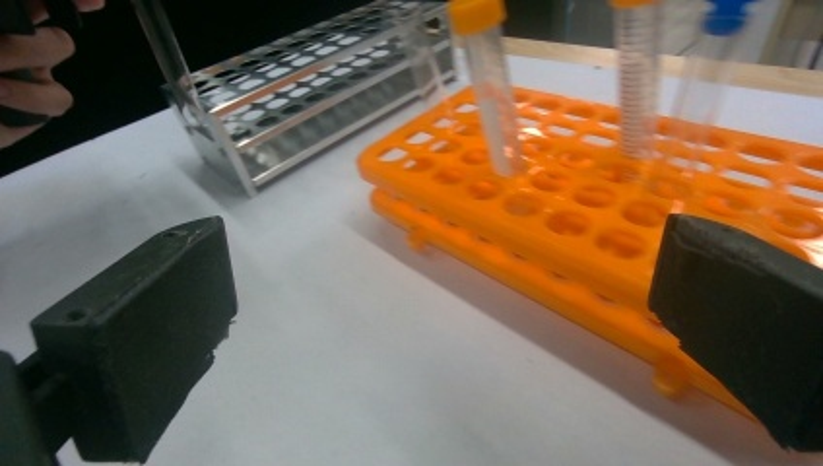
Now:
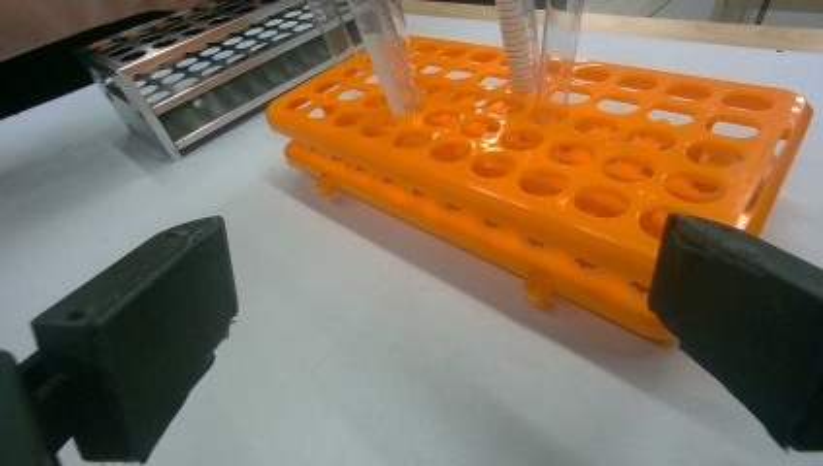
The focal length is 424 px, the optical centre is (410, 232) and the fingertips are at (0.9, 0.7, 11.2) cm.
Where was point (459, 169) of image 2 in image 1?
[566, 237]
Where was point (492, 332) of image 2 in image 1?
[610, 417]
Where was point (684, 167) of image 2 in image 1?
out of view
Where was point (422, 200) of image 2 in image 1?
[525, 265]
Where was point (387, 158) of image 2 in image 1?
[483, 217]
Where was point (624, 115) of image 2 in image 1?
[755, 190]
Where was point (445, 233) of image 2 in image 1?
[555, 305]
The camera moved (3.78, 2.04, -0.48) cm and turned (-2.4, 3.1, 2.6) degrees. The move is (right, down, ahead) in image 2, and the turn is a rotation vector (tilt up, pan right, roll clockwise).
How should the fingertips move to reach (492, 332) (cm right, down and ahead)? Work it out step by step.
Match in image 1: (610, 417)
Lens distortion: small
With the camera's turn undone = (610, 417) rotated by (2.4, -3.1, -2.6) degrees = (587, 384)
Shift in x = 587 - 492 = 95 px
Pixels from centre = 587 - 410 = 177 px
Depth = (focal length * move right - pixels from centre * move ahead) / shift = (424 * 3.78 - 177 * (-0.48)) / 95 = (1602.72 - (-84.96)) / 95 = 1687.68 / 95 = 17.8 cm
Right of the camera = (x - centre x) * depth / focal length = (492 - 410) * 17.8 / 424 = 3.4 cm
Down from the camera = (y - centre y) * depth / focal length = (332 - 232) * 17.8 / 424 = 4.2 cm
Offset = (right, down, depth) - fingertips = (3.4, 4.2, 17.8) - (0.9, 0.7, 11.2) = (2.5, 3.5, 6.6) cm
Would the fingertips close on that exact spot? no
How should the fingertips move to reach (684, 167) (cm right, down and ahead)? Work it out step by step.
Match in image 1: out of view, so can't triangulate
Estimated depth ≈ 15.3 cm
Right of the camera = (x - centre x) * depth / focal length = (684 - 410) * 15.3 / 424 = 9.9 cm
Down from the camera = (y - centre y) * depth / focal length = (167 - 232) * 15.3 / 424 = -2.3 cm
Offset = (right, down, depth) - fingertips = (9.9, -2.3, 15.3) - (0.9, 0.7, 11.2) = (9.0, -3.0, 4.1) cm
Would the fingertips close on that exact spot? no
